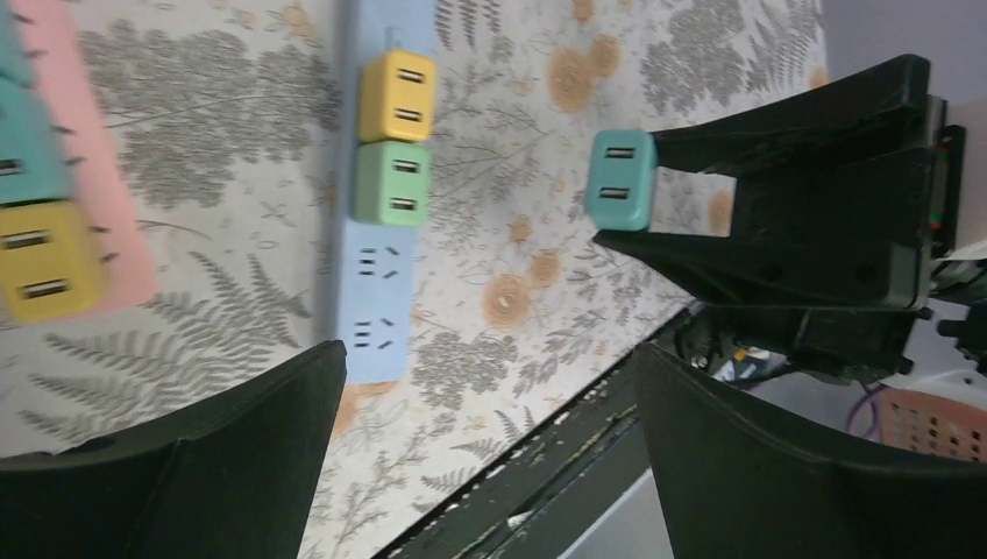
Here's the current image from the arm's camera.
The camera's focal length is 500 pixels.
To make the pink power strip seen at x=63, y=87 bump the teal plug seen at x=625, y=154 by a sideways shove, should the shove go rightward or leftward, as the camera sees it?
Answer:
rightward
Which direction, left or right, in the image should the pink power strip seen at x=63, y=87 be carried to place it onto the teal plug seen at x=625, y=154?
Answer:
right
